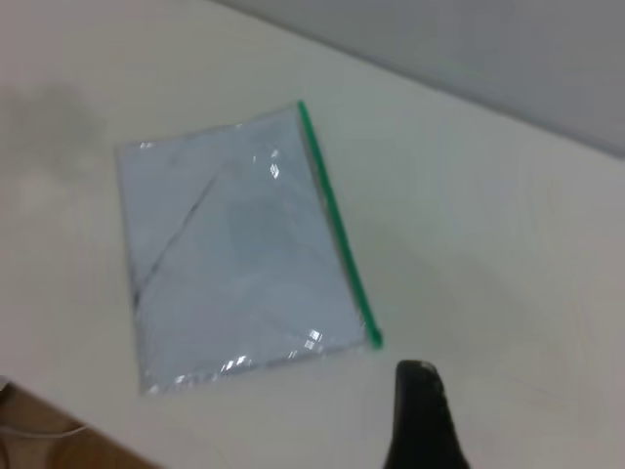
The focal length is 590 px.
the zipper at x=337, y=224 depth estimate:
665mm
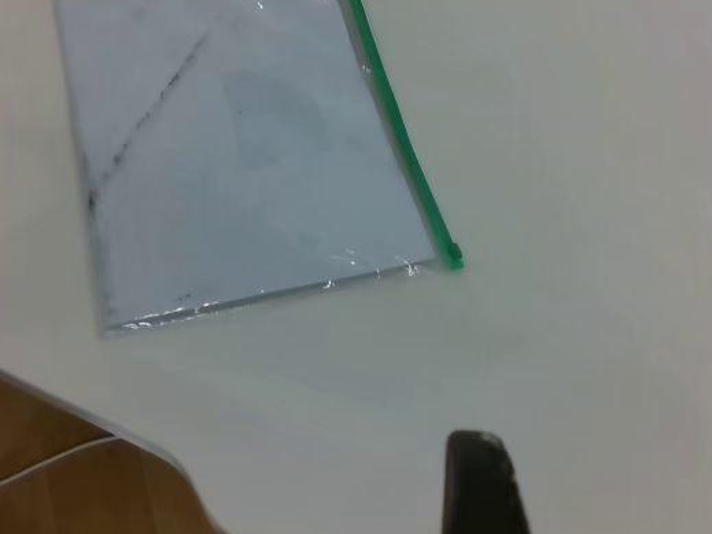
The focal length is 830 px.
the surface at x=297, y=461 depth estimate:
481mm
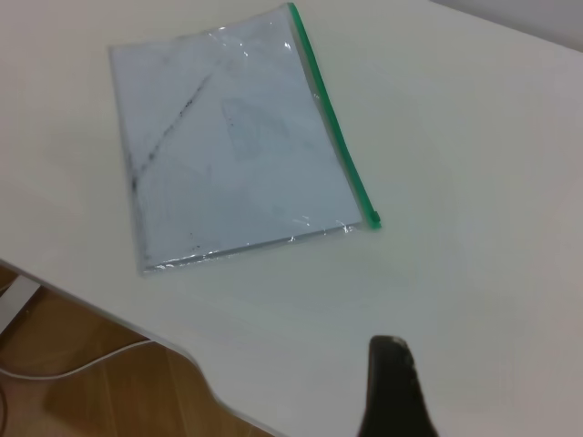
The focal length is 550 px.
the bag at x=229, y=147 depth estimate:
602mm
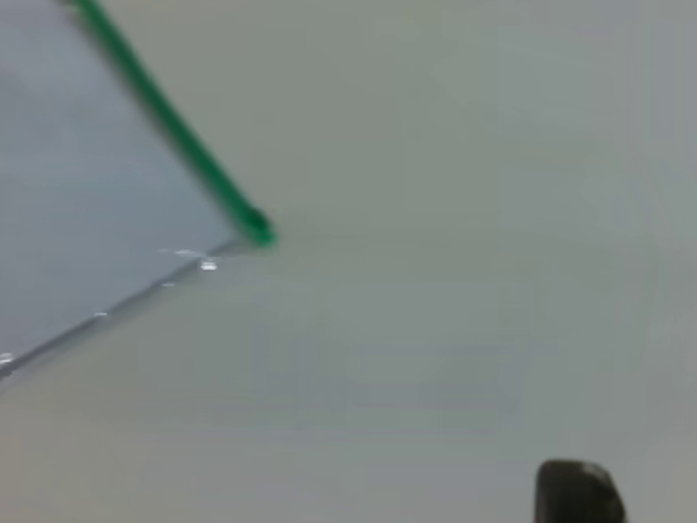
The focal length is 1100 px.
the surface at x=46, y=180 depth estimate:
559mm
